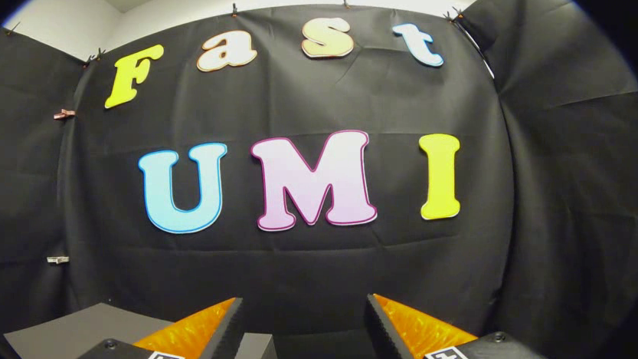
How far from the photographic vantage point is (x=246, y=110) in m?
0.708

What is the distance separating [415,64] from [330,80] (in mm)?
348

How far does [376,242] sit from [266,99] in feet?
1.949

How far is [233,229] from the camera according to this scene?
671 mm

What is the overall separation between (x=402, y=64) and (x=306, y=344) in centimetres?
115.5

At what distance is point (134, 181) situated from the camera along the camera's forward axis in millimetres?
660

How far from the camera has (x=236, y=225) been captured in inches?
26.49

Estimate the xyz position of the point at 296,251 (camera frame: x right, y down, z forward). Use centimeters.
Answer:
(-6.4, 23.3, 67.5)

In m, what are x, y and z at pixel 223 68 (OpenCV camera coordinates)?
(-0.319, -0.441, 0.718)

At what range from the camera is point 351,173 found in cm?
70.6

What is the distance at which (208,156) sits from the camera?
0.686m

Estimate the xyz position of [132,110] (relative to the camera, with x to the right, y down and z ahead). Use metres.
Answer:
(-0.683, -0.310, 0.681)

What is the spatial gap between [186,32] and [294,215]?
3.120 feet

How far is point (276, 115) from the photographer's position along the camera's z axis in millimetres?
711

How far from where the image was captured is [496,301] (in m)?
0.688

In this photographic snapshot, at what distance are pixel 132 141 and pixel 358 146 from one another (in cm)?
76.6

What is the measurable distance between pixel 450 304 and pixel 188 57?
1.413 metres

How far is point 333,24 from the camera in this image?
2.508 feet
